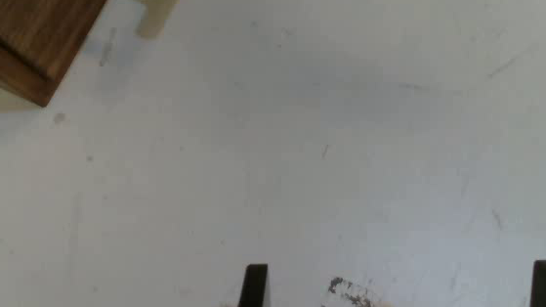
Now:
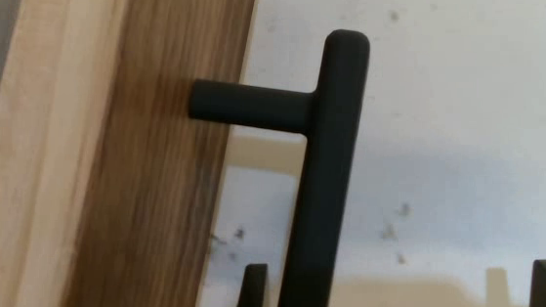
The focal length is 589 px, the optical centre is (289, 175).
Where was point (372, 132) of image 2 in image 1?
out of view
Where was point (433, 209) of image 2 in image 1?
out of view
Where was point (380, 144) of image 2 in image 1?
out of view
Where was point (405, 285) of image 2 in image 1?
out of view
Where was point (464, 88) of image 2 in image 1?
out of view
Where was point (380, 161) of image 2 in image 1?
out of view
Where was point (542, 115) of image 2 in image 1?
out of view
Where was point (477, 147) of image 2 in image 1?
out of view
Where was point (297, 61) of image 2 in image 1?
out of view
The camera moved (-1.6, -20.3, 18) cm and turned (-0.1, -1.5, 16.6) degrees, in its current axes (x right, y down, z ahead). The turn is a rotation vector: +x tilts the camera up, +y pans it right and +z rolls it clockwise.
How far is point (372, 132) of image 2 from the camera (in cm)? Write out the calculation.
Same point in image 1: out of view, so can't triangulate
Depth ≈ 25.2 cm
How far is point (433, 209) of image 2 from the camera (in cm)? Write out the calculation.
Same point in image 1: out of view, so can't triangulate
Depth ≈ 24.2 cm
